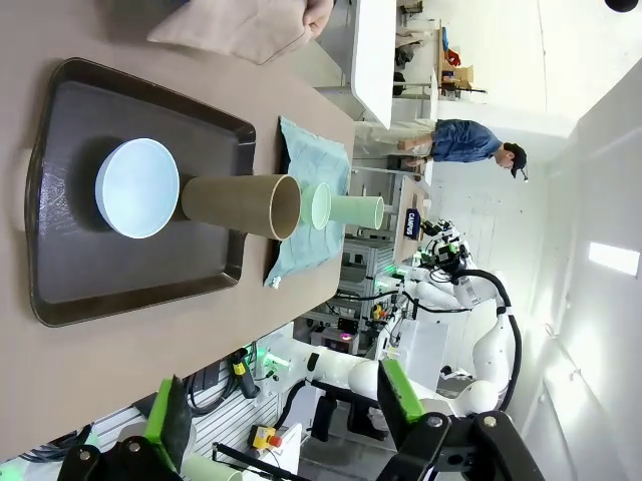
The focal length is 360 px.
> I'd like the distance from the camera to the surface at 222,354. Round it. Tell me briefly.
The depth is 67 centimetres.
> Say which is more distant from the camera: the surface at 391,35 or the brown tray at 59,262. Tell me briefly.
Looks like the surface at 391,35.
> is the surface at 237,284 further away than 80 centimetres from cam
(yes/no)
no
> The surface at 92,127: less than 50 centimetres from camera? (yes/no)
yes
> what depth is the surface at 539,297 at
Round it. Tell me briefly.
I'd estimate 408 centimetres.
